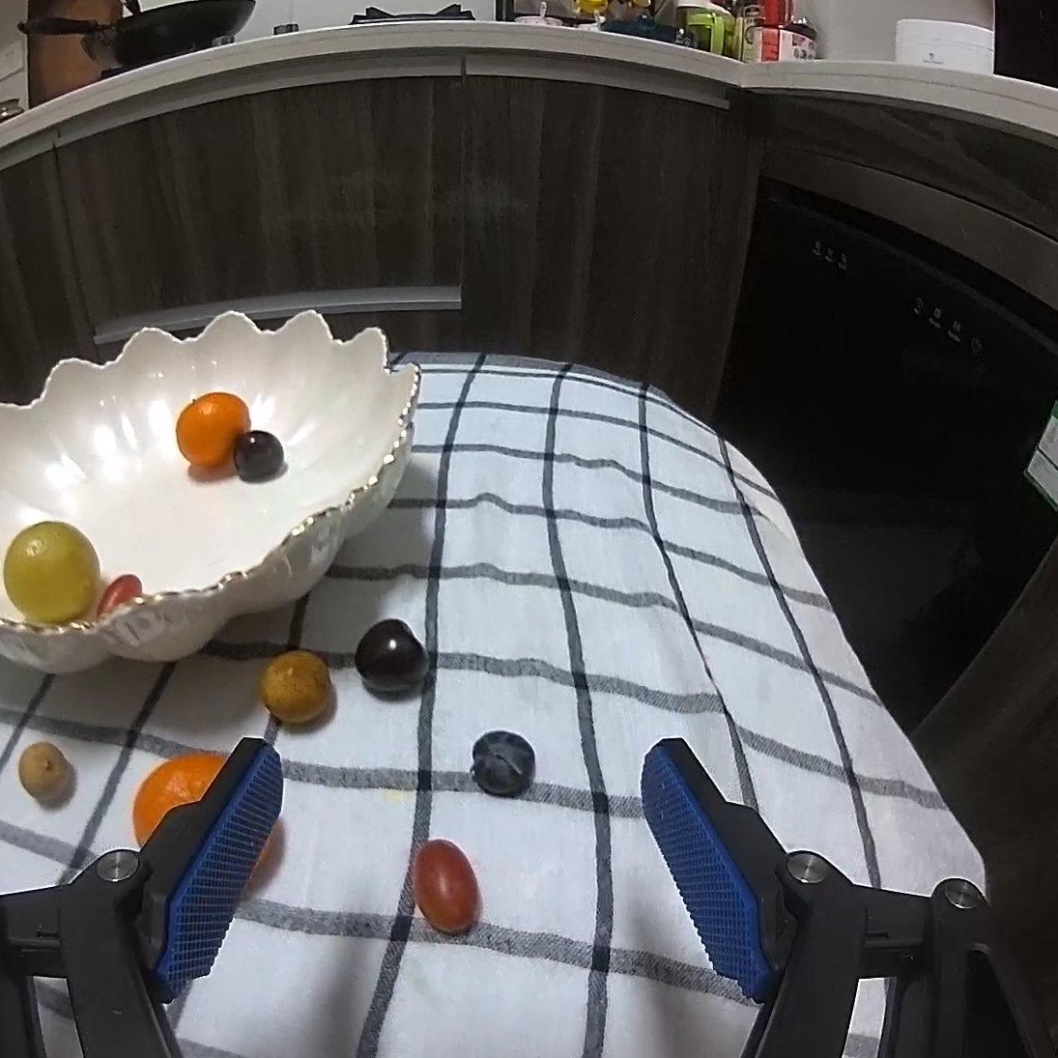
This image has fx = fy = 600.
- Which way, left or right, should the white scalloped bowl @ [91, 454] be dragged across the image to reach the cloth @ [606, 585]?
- Right.
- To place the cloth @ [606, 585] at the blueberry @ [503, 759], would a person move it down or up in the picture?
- Down.
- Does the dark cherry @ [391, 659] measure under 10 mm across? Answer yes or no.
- No.
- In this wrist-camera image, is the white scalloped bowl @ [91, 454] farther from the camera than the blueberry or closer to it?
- Farther.
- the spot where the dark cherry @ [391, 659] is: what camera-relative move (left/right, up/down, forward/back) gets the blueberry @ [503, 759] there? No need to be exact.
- 39 mm left, 30 mm up, 27 mm forward.
